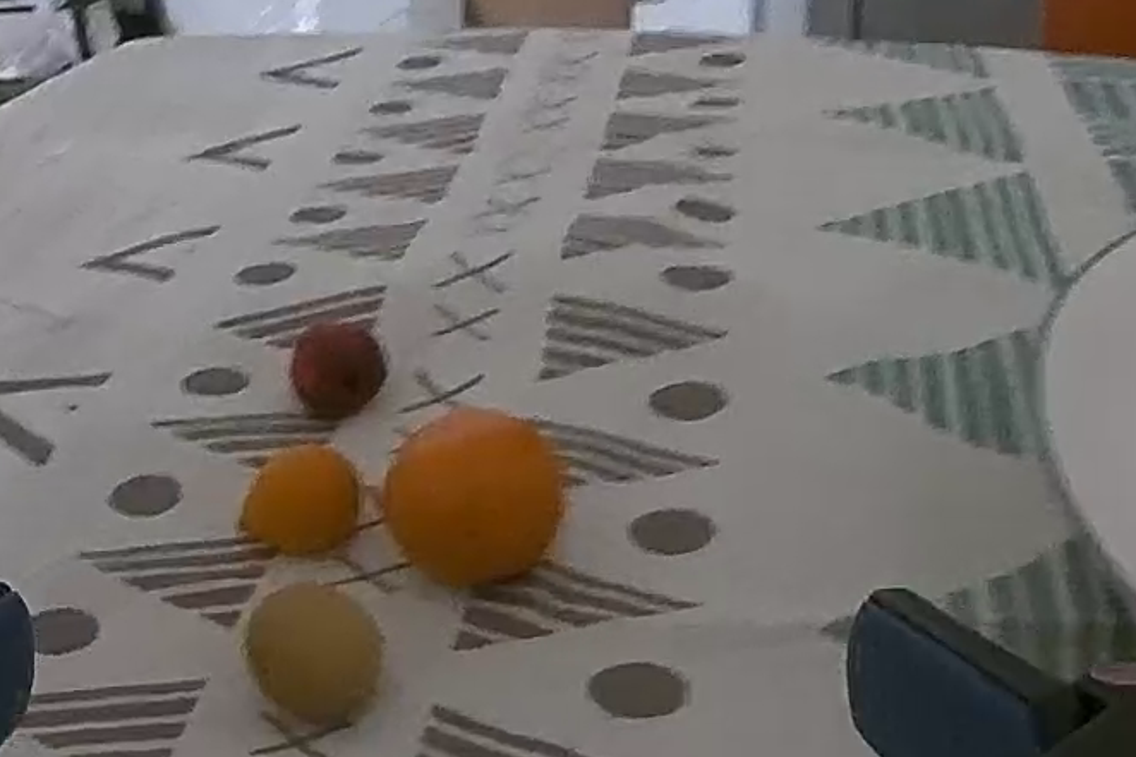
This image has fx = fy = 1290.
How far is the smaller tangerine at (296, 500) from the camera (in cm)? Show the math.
Real span ≈ 2.7 cm
Opposite edges: (244, 500), (362, 500)
Span in pixels = 362 - 244 = 118 px
Distance from the camera = focal length · real span / span in pixels = 1290 · 2.7 / 118 = 29.5 cm
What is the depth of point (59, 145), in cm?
51.6
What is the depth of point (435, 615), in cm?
26.2
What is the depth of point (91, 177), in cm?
48.1
